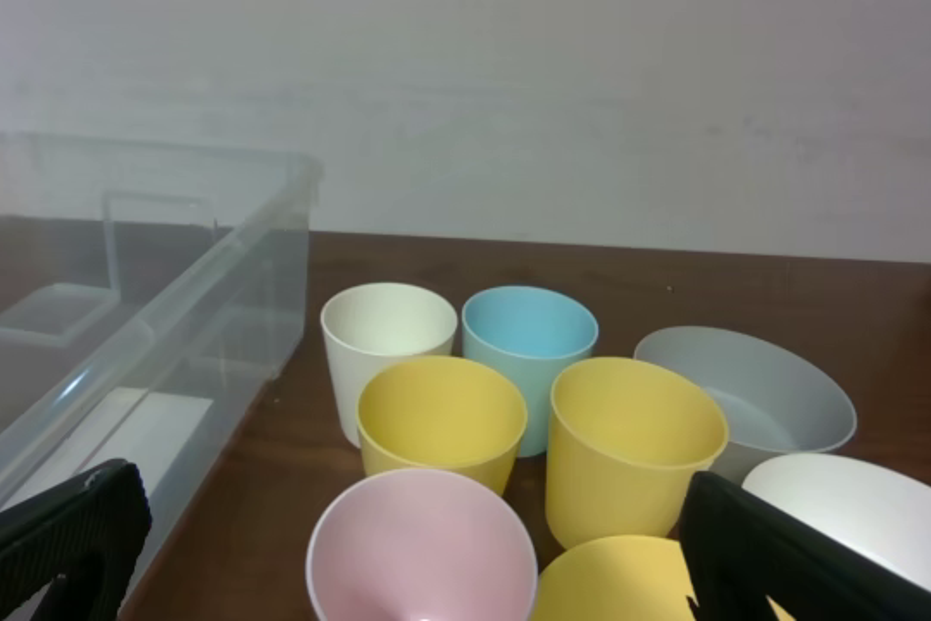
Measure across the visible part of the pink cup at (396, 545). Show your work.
Actual span ≈ 7.4 cm
Edge pixels: (309, 545), (531, 545)
Span in the image = 531 - 309 = 222 px
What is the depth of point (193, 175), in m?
0.410
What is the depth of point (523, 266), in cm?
55.9
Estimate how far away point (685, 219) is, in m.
0.583
